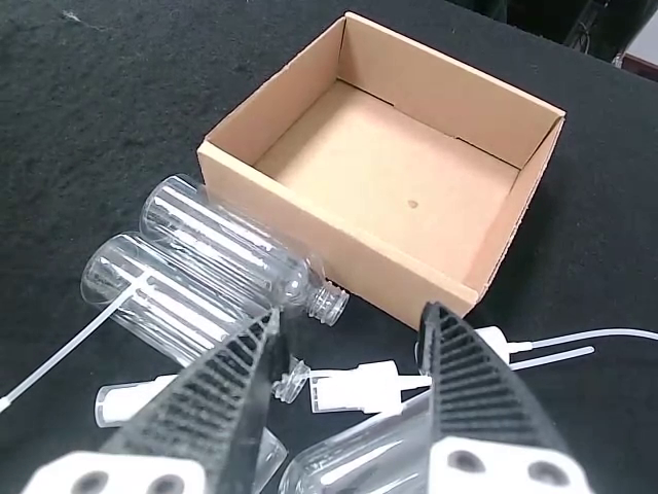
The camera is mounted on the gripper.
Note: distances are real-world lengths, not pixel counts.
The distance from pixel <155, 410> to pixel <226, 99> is 260 millimeters.
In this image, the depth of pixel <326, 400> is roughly 207 millimeters.
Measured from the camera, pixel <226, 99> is 316 millimeters away.
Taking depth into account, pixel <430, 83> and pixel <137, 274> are 208 millimeters apart.
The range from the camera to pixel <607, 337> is 253 millimeters.
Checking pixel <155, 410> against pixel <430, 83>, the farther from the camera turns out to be pixel <430, 83>.
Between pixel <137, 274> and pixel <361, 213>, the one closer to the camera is pixel <137, 274>.
